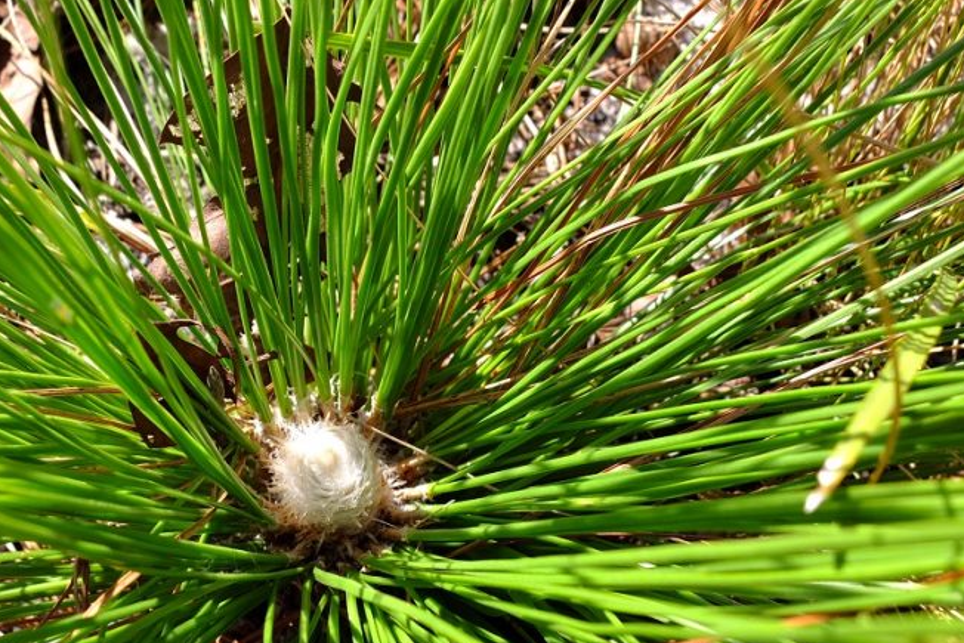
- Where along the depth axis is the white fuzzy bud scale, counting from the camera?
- 19 cm
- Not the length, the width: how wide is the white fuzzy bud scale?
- 2 cm
